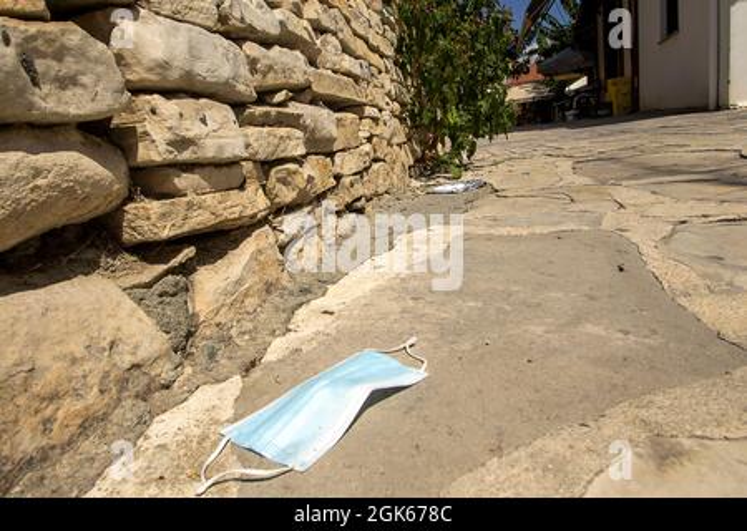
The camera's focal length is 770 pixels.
<question>Compute the depth of the discarded blue face mask located at (314, 414) in camera coordinates. Report lengths in centimeters. Format: JSON</question>
<answer>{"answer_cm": 60.3}</answer>
